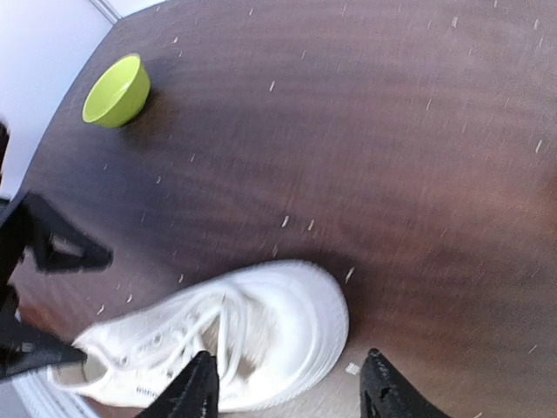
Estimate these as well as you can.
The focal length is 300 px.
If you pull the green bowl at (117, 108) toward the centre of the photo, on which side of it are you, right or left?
right
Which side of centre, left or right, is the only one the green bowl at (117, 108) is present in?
left
